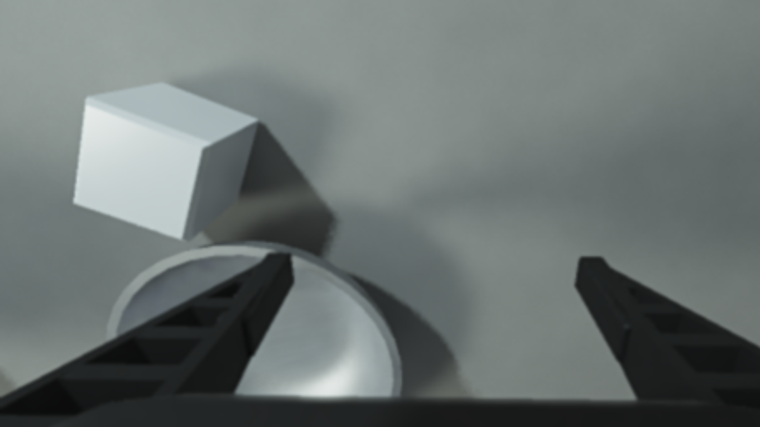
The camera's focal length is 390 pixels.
How far ahead of your fingertips is the point at (x=375, y=180), counting only the way the gripper faces? Reply in plain English.
Close to 3.3 centimeters.
How do I get my jaws over to the cube at (x=163, y=158)? Need all three directions. Reply in plain English.
You'd move 6.9 centimeters to the left, 3.1 centimeters up and 0.2 centimeters forward.
Work out how far the gripper fingertips are from the point at (x=30, y=131). Reply in plain English.
approx 14.2 centimeters
Sighting down the gripper, is the point at (x=375, y=180) within 1 centimeter of that line?
No.
